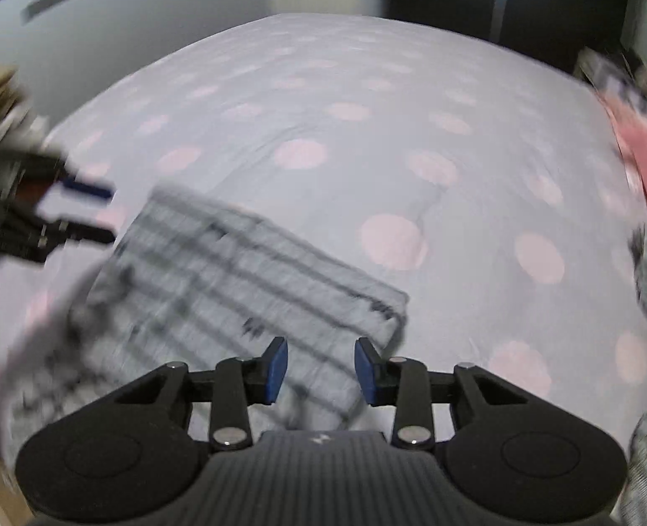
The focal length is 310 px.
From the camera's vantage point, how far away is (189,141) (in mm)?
500

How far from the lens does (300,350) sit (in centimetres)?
26.2

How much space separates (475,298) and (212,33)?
2.329 metres

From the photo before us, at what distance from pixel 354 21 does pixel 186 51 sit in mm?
757

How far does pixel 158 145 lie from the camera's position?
1.654 feet

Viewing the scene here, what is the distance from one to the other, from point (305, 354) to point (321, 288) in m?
0.068

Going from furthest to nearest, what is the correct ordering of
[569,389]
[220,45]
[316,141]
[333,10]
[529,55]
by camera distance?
1. [333,10]
2. [529,55]
3. [220,45]
4. [316,141]
5. [569,389]

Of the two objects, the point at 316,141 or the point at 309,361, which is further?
the point at 316,141

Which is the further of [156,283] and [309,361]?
[156,283]

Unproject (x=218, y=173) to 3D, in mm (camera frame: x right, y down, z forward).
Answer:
(-154, -132, 434)

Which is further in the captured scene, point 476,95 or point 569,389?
point 476,95

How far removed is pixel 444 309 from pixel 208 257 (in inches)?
9.84

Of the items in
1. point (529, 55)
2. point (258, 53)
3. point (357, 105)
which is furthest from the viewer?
point (529, 55)

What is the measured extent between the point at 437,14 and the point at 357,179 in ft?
6.678

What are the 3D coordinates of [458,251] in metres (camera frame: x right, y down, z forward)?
(0.156, -0.014, 0.342)

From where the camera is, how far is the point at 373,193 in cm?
39.7

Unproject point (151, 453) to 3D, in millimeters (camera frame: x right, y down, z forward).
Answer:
(-33, 36, 45)

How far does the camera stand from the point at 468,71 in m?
0.727

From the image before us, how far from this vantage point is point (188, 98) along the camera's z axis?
628 millimetres

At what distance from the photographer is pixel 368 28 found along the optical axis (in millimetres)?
1020

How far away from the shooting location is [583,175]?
0.447 meters

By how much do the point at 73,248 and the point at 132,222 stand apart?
114mm

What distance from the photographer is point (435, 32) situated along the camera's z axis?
103.8cm
